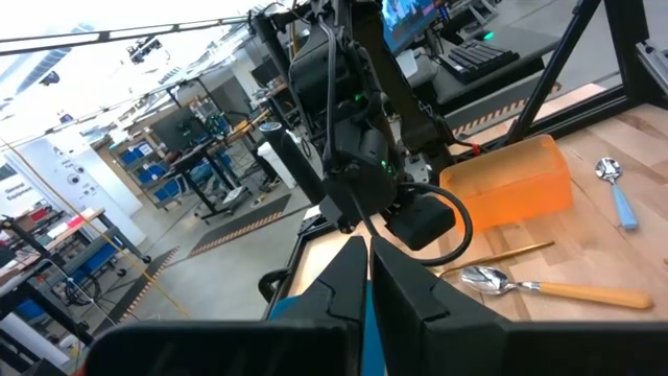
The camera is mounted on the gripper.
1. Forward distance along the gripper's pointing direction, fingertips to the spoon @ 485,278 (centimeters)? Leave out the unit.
27.5
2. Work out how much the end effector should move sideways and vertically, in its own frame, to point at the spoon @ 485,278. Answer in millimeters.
right by 181, then down by 199
